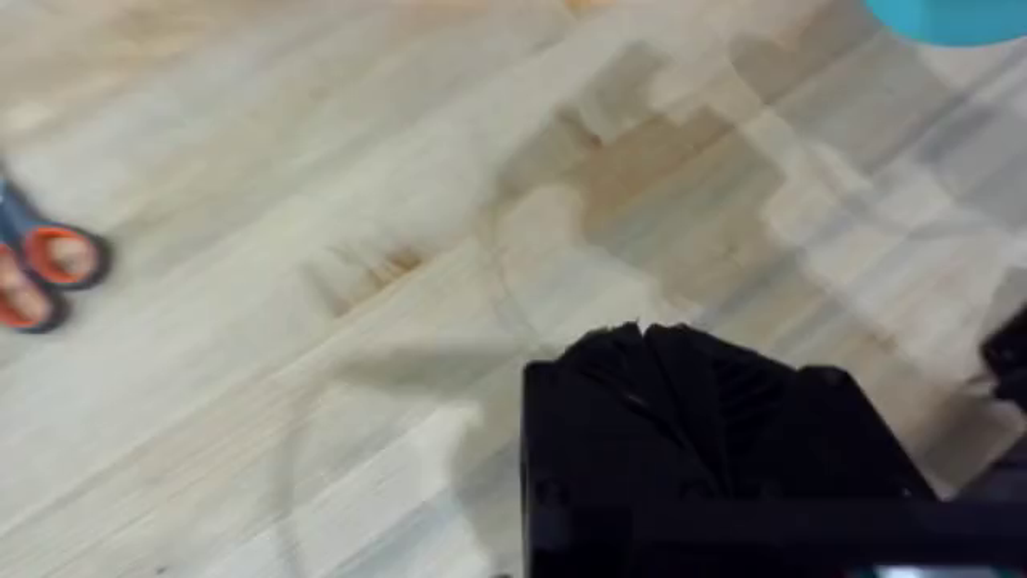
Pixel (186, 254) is 0 millimeters above the table.
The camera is 415 millimeters above the table.
